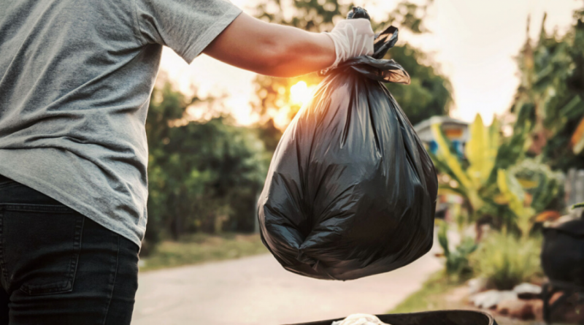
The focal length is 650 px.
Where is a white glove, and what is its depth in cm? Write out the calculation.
Pixel: (352, 39)
Edges: (328, 68), (370, 23)
Apparent size = √((370 − 328)² + (68 − 23)²) = 62 px
True size ≈ 14.4 cm
Depth = focal length × true size / apparent size = 650 × 14.4 / 62 = 151.0 cm
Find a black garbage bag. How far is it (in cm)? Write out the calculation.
Pixel: (350, 177)
Edges: (330, 278), (387, 28)
Apparent size = √((387 − 330)² + (278 − 28)²) = 256 px
True size ≈ 59.7 cm
Depth = focal length × true size / apparent size = 650 × 59.7 / 256 = 151.6 cm
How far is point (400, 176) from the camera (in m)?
1.50
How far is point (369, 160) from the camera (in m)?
1.49
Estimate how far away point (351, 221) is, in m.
1.45
